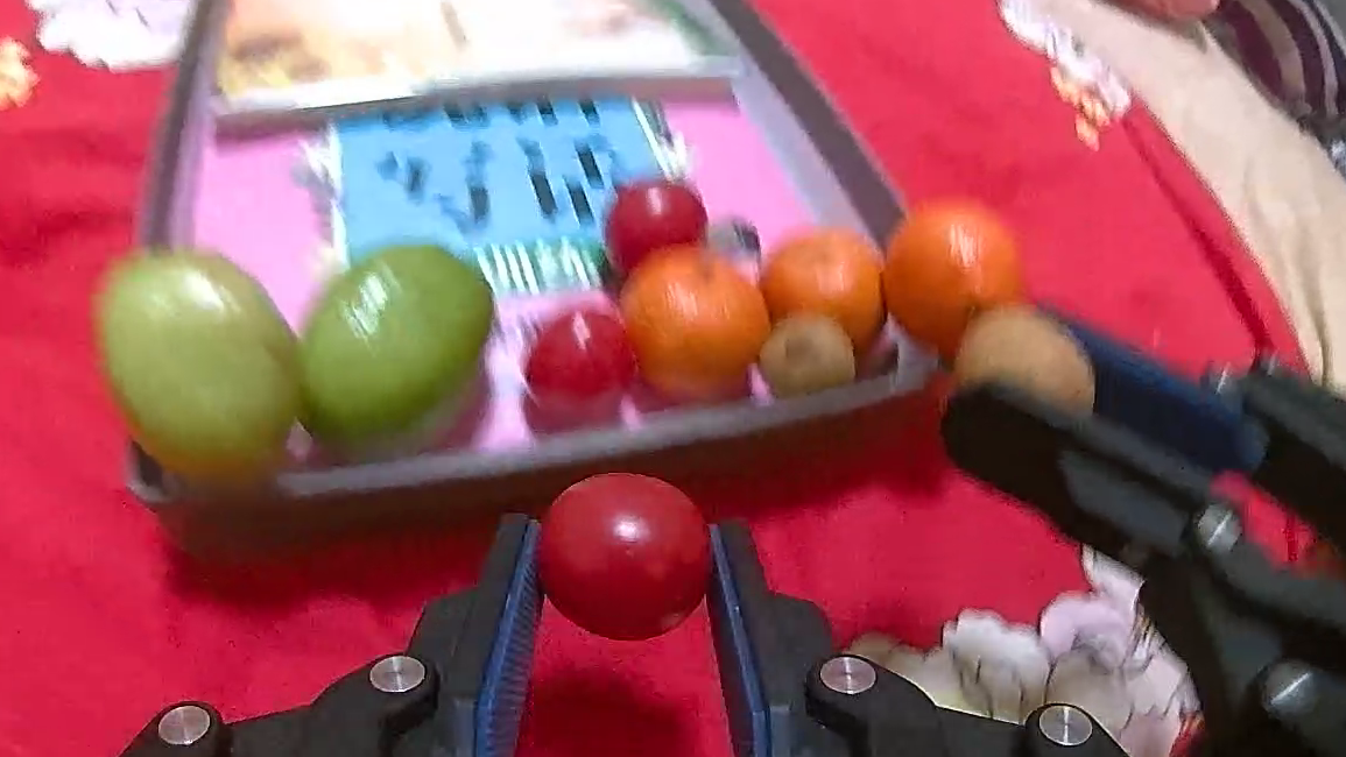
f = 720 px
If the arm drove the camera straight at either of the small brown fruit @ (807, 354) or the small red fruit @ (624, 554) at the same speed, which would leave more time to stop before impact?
The small brown fruit

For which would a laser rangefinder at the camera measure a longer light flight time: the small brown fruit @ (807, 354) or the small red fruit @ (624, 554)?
The small brown fruit

